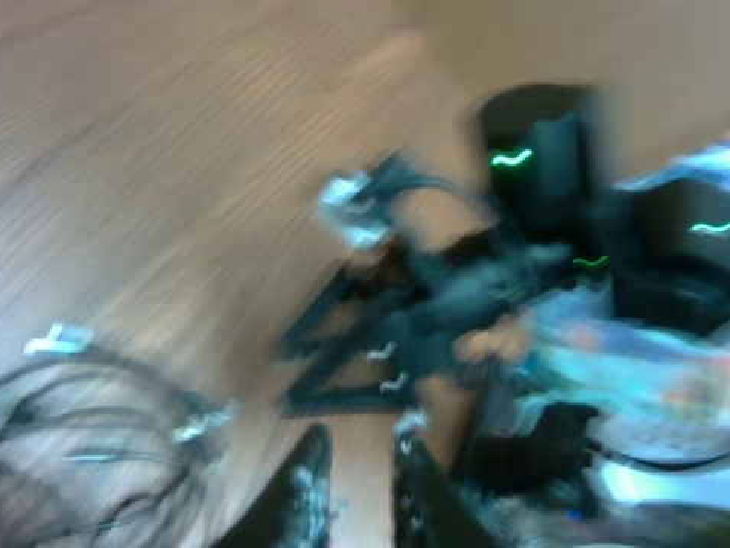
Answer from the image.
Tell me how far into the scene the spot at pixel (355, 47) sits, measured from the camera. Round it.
69 cm.
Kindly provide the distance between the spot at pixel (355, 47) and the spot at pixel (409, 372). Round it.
56 cm.
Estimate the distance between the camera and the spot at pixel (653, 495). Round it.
38 cm.
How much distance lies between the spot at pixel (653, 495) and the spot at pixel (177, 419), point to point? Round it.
38 cm.
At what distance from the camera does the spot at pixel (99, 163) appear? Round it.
42 cm.
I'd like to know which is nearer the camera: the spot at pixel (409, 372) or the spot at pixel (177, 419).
The spot at pixel (409, 372).
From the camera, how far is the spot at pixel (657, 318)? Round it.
26 cm.
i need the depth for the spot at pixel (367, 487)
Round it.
48 cm.
